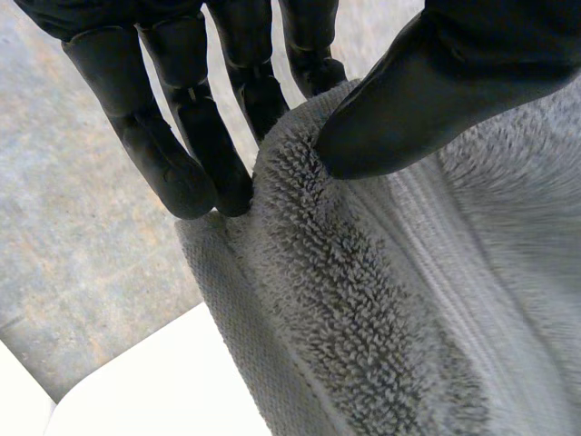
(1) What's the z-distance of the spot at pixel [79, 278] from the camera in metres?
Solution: 0.56
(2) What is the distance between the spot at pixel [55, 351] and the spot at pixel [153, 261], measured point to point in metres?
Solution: 0.20
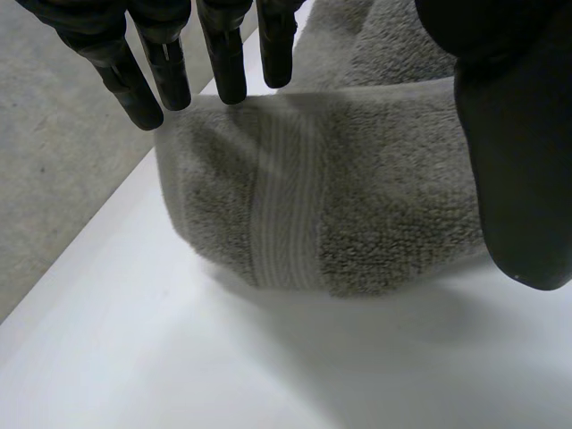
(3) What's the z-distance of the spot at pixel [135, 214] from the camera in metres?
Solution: 0.50
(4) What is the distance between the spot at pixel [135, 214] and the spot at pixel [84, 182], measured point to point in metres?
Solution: 0.14
